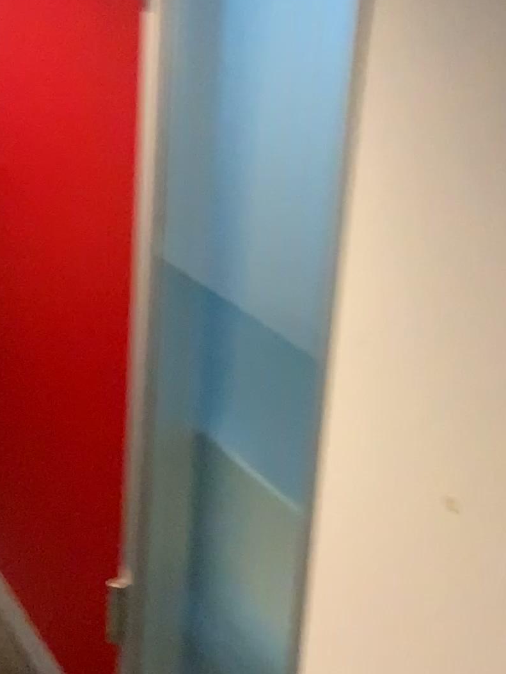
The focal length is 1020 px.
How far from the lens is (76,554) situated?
6.62 feet

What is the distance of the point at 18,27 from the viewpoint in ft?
6.30

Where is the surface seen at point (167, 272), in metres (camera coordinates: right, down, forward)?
(-0.13, -0.10, 1.61)

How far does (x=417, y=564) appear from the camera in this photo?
1.14 m

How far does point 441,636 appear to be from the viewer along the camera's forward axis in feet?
3.70

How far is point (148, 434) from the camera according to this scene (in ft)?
5.64

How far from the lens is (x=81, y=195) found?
176 centimetres

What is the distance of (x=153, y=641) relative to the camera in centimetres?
187

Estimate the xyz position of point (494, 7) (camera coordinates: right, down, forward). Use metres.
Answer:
(0.23, -0.31, 0.93)

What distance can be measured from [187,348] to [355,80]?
0.69m

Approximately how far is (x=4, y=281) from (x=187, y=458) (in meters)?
0.68

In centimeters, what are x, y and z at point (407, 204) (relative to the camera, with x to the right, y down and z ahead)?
(17, -14, 108)

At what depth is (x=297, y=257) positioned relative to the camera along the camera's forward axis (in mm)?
1443

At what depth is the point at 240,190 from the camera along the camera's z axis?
1.53 meters
